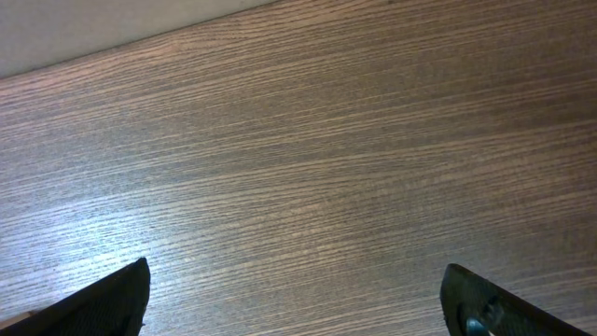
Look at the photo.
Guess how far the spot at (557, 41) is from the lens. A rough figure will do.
204 mm
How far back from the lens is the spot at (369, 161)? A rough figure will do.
200 mm
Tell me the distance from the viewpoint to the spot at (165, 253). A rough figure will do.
199 mm
